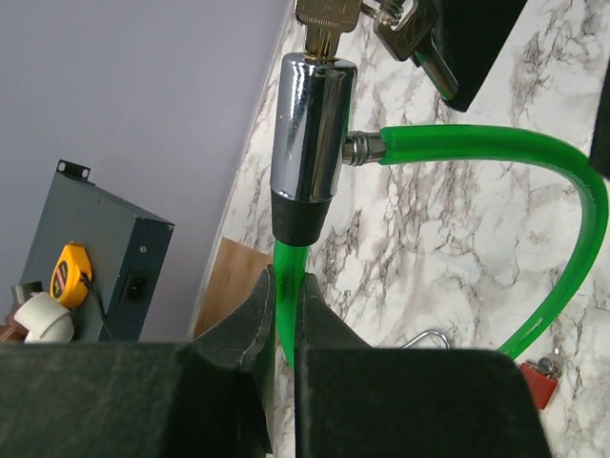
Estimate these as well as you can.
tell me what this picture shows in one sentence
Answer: a close-up from a gripper's camera of a green cable lock with keys in it, over a white marble-patterned surface.
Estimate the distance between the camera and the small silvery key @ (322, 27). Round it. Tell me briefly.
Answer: 10 cm or so.
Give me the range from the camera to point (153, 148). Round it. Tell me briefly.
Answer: It's 65 cm away.
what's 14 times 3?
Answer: 14 times 3 is 42.
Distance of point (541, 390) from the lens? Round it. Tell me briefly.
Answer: Approximately 36 cm.
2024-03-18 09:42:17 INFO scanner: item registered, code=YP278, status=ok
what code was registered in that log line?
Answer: the code was YP278.
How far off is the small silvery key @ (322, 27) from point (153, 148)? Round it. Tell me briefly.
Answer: Straight line: 63 cm.
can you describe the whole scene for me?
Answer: a green cable lock with a shiny metal cylinder and keys is right in front of the camera, between dark gripper parts. behind it is a white marble-patterned surface with a small red padlock near the lower right. on the left there's a grey area with a dark metal box and a yellow tape measure.
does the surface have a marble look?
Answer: yes, it does
